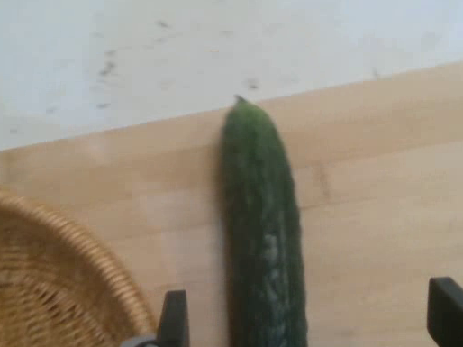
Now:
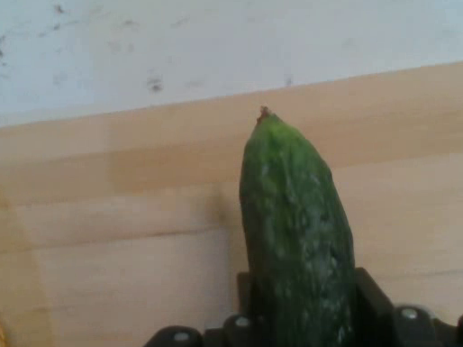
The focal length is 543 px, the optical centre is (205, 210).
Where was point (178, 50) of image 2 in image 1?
[271, 53]
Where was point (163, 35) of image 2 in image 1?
[257, 40]
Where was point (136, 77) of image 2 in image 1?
[235, 79]
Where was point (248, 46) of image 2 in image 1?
[335, 45]
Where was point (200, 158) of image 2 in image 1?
[299, 145]
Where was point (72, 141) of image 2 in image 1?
[182, 137]
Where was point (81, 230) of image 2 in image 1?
[196, 213]
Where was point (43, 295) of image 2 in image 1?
[167, 272]
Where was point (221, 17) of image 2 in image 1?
[308, 21]
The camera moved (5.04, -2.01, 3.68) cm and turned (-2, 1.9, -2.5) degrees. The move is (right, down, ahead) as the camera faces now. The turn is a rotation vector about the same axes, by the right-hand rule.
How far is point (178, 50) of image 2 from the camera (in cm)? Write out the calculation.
In image 1: (271, 53)
Lens distortion: small
Corrected for the turn = (271, 53) rotated by (2, -1.9, 2.5) degrees = (261, 36)
Parallax in x = 261 - 178 = 83 px
Pixels from centre = 261 - 205 = 56 px
Depth = (focal length * move right - pixels from centre * move ahead) / parallax = (543 * 5.04 - 56 * 3.68) / 83 = (2736.72 - 206.08) / 83 = 2530.64 / 83 = 30.5 cm
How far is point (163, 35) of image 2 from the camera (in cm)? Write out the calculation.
In image 1: (257, 40)
Lens distortion: small
Corrected for the turn = (257, 40) rotated by (2, -1.9, 2.5) degrees = (247, 22)
Parallax in x = 247 - 163 = 84 px
Pixels from centre = 247 - 205 = 42 px
Depth = (focal length * move right - pixels from centre * move ahead) / parallax = (543 * 5.04 - 42 * 3.68) / 84 = (2736.72 - 154.56) / 84 = 2582.16 / 84 = 30.7 cm
